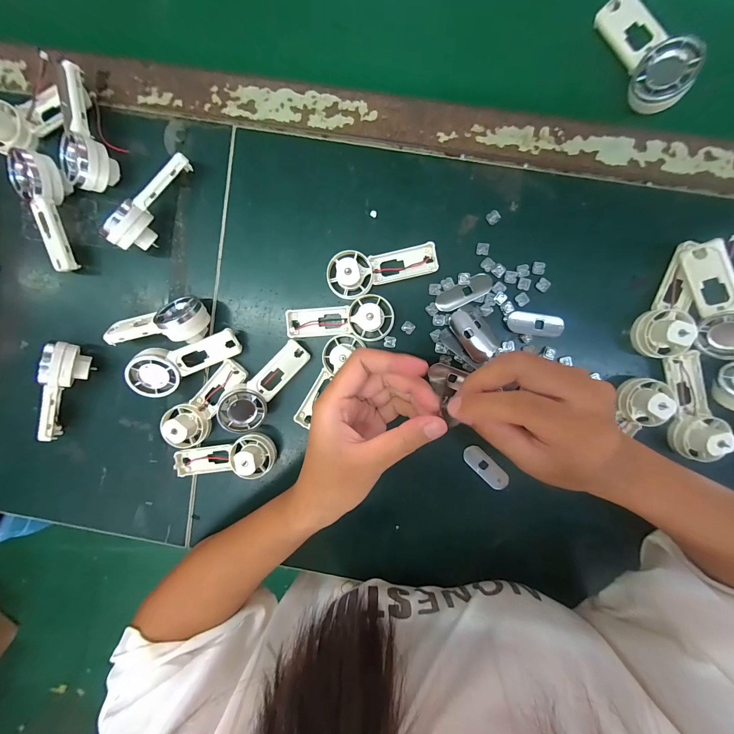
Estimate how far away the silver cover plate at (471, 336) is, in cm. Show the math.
Edges: (457, 309), (489, 360)
True size ≈ 5.3 cm
Size in pixels = √((489 - 457)² + (360 - 309)²) = 60 px
Focal length ≈ 310 px
Depth = focal length × true size / size in pixels = 310 × 5.3 / 60 = 27.4 cm
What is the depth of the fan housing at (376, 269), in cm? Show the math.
Edges: (326, 276), (438, 265)
True size ≈ 9.6 cm
Size in pixels = √((438 - 326)² + (276 - 265)²) = 113 px
Depth = focal length × true size / size in pixels = 310 × 9.6 / 113 = 26.3 cm
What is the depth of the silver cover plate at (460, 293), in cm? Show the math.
Edges: (436, 307), (492, 280)
True size ≈ 5.4 cm
Size in pixels = √((492 - 436)² + (307 - 280)²) = 62 px
Depth = focal length × true size / size in pixels = 310 × 5.4 / 62 = 27.0 cm
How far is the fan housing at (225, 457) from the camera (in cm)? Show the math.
Edges: (176, 474), (276, 449)
True size ≈ 9.5 cm
Size in pixels = √((276 - 176)² + (474 - 449)²) = 103 px
Depth = focal length × true size / size in pixels = 310 × 9.5 / 103 = 28.6 cm
